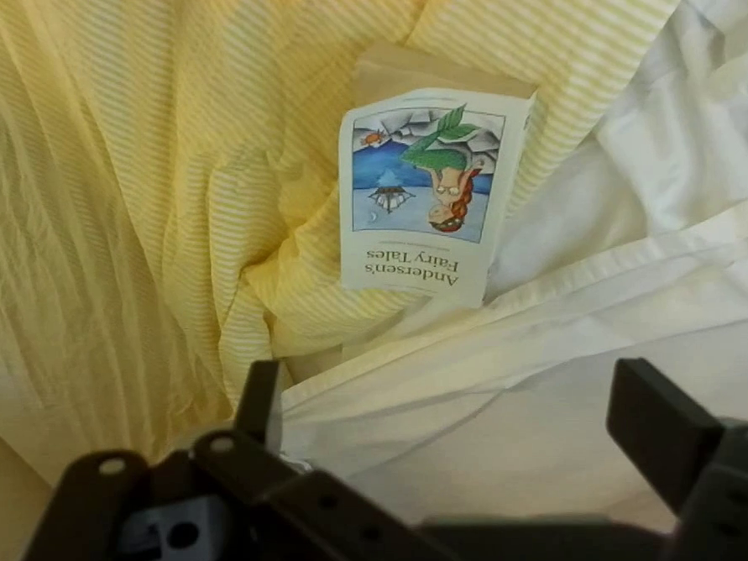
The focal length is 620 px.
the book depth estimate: 0.43 m
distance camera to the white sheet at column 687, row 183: 0.41 m
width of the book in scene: 0.13 m
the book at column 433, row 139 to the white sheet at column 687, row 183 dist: 0.17 m
